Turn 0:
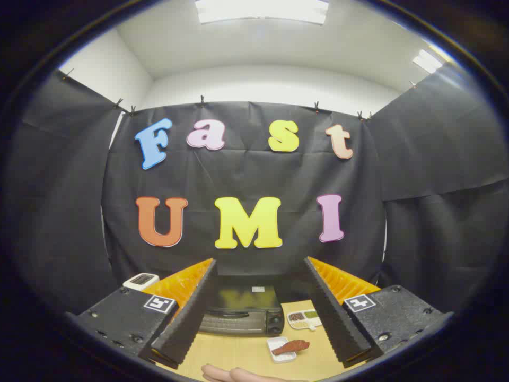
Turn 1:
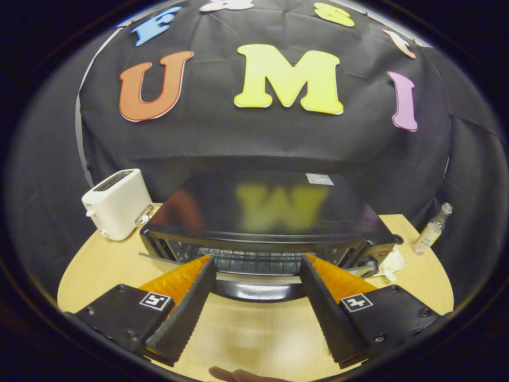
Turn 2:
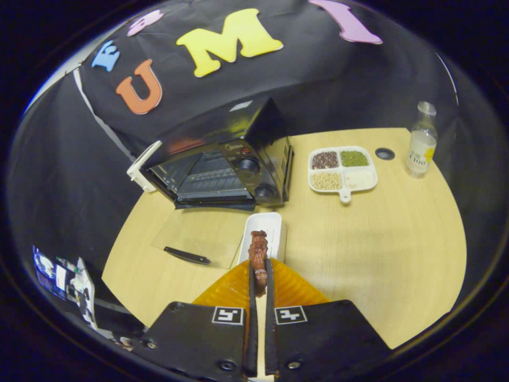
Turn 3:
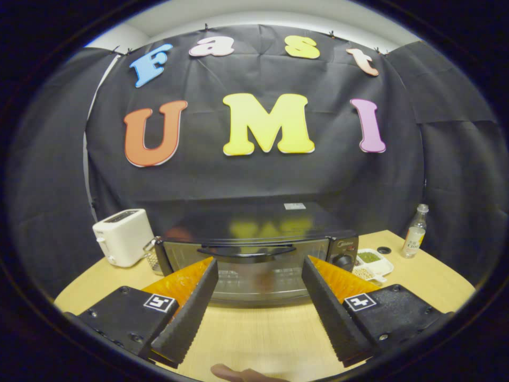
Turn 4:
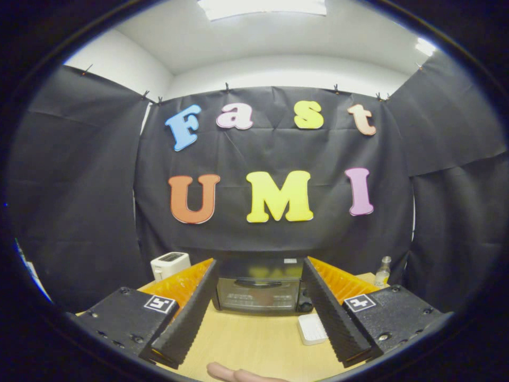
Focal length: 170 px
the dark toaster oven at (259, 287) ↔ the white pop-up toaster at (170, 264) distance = 0.424 m
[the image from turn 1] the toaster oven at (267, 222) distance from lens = 0.195 m
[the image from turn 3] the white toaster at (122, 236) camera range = 0.381 m
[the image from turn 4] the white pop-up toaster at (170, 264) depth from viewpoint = 0.614 m
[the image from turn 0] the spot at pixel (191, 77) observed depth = 1.156 m
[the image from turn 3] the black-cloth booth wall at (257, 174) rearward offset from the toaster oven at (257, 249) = 0.399 m
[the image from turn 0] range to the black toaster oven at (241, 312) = 0.414 m
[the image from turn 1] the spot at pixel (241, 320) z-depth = 0.214 m
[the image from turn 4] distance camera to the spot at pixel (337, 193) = 0.842 m
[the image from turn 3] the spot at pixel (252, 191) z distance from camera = 0.623 m
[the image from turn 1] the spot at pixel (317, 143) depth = 0.497 m
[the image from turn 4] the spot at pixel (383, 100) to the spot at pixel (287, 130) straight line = 0.958 m
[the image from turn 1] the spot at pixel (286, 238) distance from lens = 0.170 m
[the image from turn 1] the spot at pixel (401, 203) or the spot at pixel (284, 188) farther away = the spot at pixel (401, 203)
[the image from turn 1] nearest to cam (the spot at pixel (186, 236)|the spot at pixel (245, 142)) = the spot at pixel (186, 236)
